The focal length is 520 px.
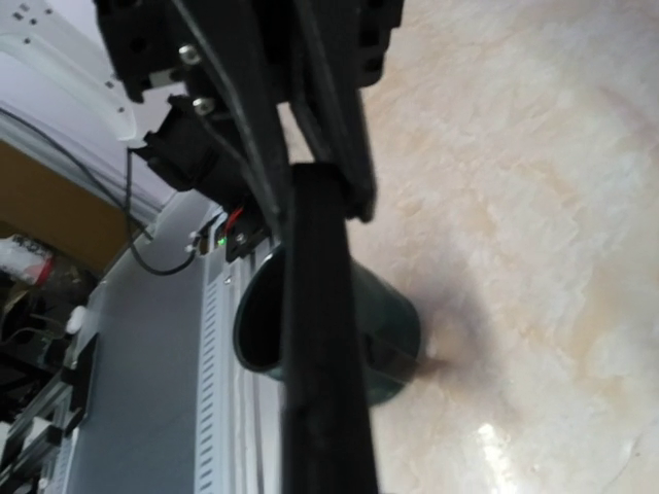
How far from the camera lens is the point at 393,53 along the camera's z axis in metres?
0.54

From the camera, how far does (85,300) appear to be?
97.8 cm

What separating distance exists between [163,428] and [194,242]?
25.1cm

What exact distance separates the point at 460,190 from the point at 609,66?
13.1 cm

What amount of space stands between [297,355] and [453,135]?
354mm

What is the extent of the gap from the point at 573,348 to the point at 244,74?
8.26 inches

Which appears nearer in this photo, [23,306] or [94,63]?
[94,63]

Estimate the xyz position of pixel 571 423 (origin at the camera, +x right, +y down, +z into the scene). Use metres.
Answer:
(0.116, 0.083, 0.225)

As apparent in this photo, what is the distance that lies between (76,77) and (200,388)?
31.4 cm

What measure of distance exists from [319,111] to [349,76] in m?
0.01

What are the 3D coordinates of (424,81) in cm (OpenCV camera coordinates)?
(9.2, -15.1, 46.5)

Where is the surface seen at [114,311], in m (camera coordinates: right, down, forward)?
(-0.340, 0.104, 0.814)

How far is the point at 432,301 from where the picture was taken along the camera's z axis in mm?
331

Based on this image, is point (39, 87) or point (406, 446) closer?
point (406, 446)

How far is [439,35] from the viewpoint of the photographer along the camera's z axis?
488 mm

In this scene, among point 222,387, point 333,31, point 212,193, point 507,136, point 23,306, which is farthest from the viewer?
point 23,306

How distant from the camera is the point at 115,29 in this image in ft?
0.48

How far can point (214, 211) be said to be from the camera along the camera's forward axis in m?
0.69

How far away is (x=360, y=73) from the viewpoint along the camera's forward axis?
185mm

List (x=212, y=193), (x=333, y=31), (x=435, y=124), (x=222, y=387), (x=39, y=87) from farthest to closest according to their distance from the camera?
(x=39, y=87) > (x=212, y=193) > (x=222, y=387) > (x=435, y=124) > (x=333, y=31)

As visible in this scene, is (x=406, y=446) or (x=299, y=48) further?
(x=406, y=446)

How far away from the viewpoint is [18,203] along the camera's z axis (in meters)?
1.51

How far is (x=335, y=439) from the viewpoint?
0.203 ft
